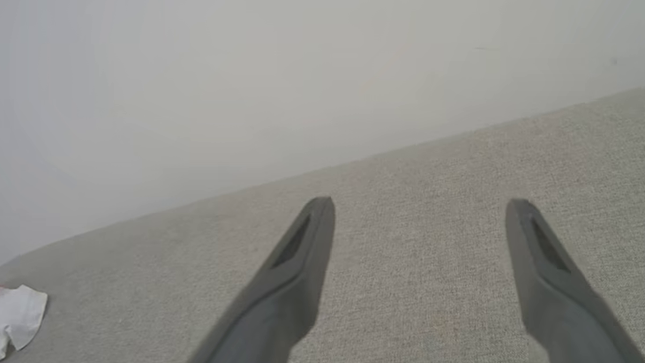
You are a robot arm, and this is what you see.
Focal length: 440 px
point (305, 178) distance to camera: 451mm
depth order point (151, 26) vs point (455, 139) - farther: point (151, 26)
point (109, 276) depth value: 462mm
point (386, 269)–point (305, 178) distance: 184mm
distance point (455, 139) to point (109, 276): 346mm
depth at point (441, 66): 520mm
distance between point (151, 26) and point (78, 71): 139mm
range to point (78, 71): 647mm
